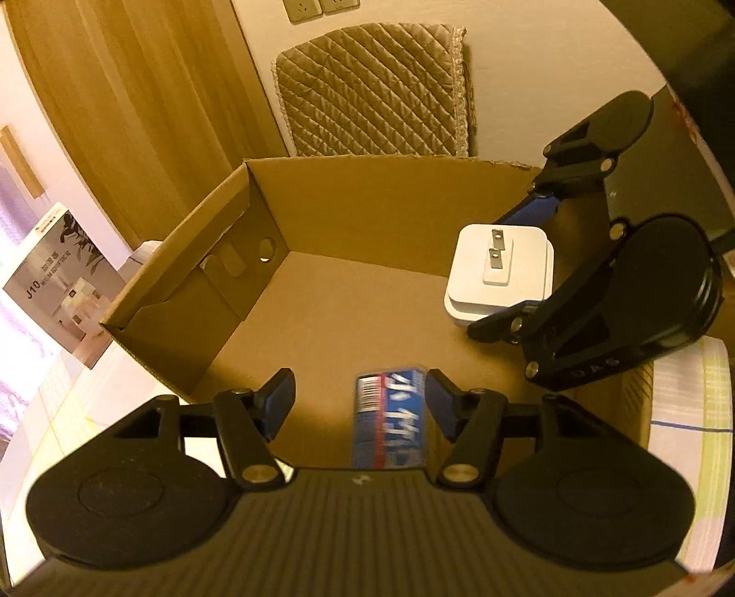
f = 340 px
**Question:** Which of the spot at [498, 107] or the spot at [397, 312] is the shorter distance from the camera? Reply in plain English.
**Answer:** Looking at the spot at [498, 107] and the spot at [397, 312], what sits nearer the lens is the spot at [397, 312].

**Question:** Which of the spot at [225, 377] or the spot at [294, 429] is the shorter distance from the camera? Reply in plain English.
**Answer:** Looking at the spot at [225, 377] and the spot at [294, 429], what sits nearer the lens is the spot at [294, 429].

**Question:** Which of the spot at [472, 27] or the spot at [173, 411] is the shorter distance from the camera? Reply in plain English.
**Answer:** Looking at the spot at [472, 27] and the spot at [173, 411], what sits nearer the lens is the spot at [173, 411].

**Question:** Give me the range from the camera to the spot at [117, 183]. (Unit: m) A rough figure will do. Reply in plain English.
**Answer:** From the lens, the spot at [117, 183] is about 0.49 m away.

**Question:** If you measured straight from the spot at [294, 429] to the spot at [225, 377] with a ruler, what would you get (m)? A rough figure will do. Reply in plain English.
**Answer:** From the spot at [294, 429] to the spot at [225, 377] it is 0.09 m.

